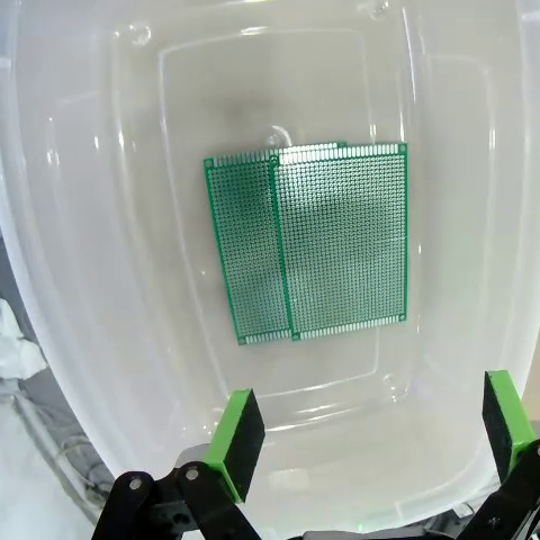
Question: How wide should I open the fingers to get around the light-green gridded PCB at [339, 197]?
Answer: 81 millimetres

